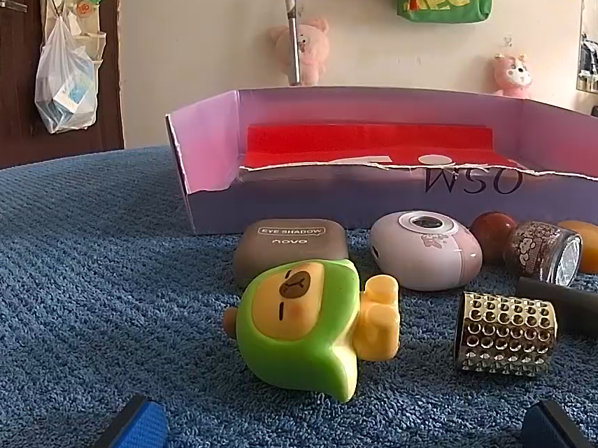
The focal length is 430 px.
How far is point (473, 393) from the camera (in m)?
0.12
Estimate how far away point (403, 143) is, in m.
0.42
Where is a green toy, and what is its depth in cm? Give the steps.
Position in the image: (304, 322)
Edge pixels: (239, 306), (398, 343)
Apparent span = sqrt((398 - 239)**2 + (343 - 306)**2) = 163 px
Actual span ~ 4.6 cm
Distance = focal length * actual span / apparent span = 430 * 4.6 / 163 = 12.1 cm
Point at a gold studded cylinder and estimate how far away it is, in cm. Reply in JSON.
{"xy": [503, 335], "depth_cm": 12.4}
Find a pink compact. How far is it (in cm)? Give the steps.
Position in the image: (424, 249)
Edge pixels: (371, 250), (480, 250)
Apparent span = 480 - 371 = 109 px
Actual span ~ 4.7 cm
Distance = focal length * actual span / apparent span = 430 * 4.7 / 109 = 18.5 cm
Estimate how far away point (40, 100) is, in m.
0.77
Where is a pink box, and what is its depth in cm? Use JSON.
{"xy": [561, 139], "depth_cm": 35.6}
